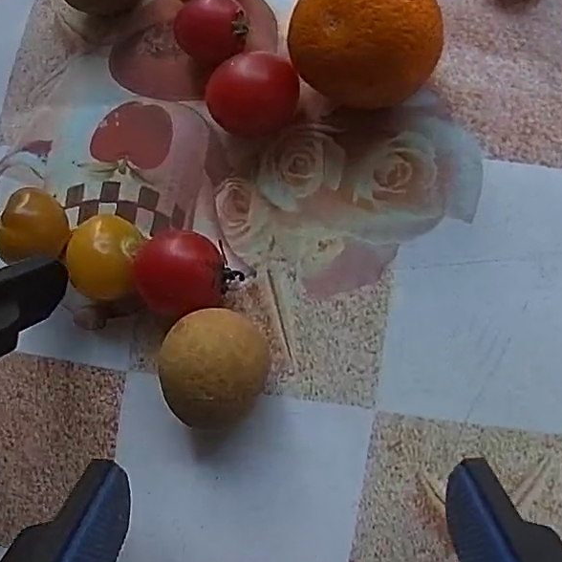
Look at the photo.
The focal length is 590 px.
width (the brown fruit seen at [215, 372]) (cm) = 2.7
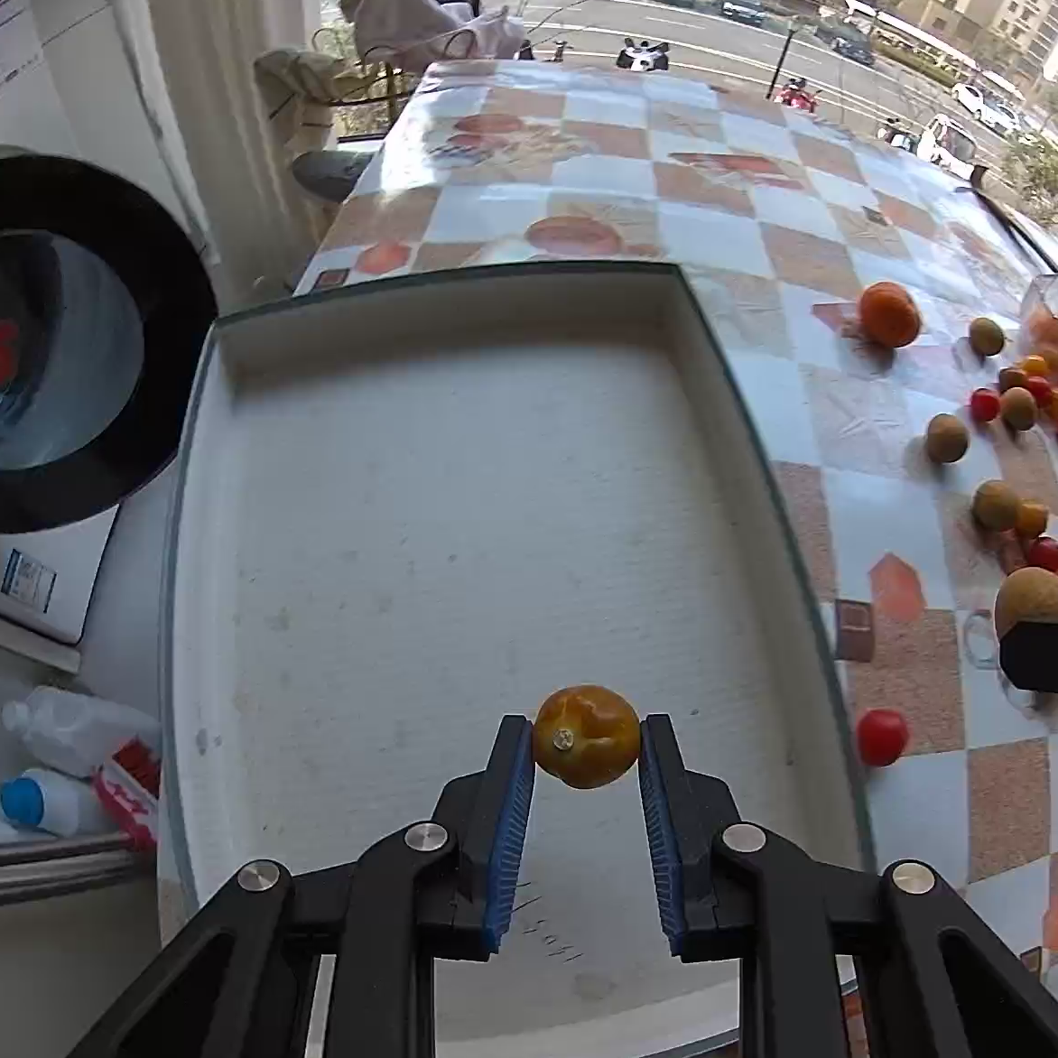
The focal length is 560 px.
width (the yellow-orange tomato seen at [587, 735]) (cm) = 2.2
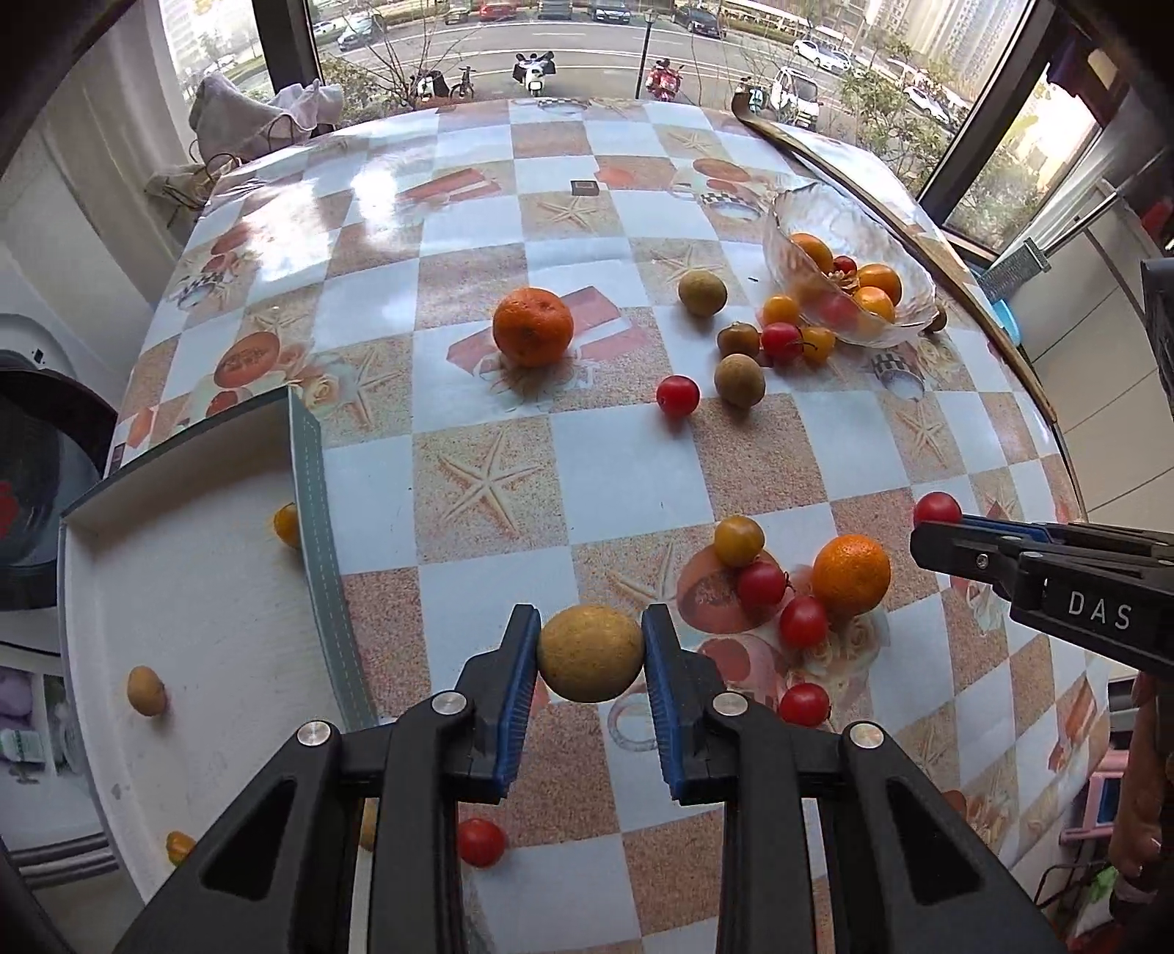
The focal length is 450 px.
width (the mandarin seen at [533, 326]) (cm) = 3.8
